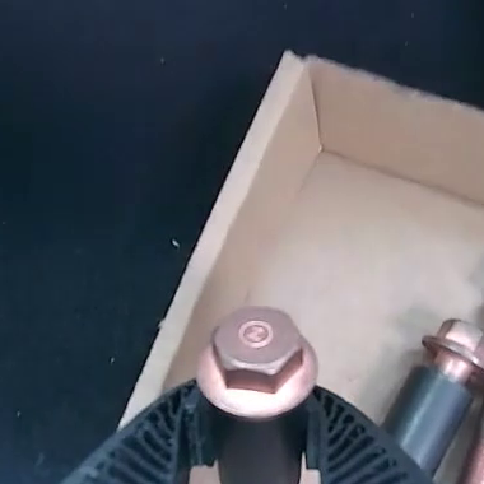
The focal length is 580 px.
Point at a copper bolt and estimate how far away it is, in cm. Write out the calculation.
Pixel: (462, 350)
Endpoints: (442, 372), (483, 332)
Apparent size = sqrt((483 - 442)^2 + (372 - 332)^2) = 57 px
True size: about 1.5 cm
Depth = focal length * true size / apparent size = 580 * 1.5 / 57 = 15.3 cm
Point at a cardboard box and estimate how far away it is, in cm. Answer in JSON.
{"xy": [381, 204], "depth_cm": 17.3}
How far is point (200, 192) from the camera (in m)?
0.184
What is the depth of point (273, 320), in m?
0.114
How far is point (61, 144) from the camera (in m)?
0.191
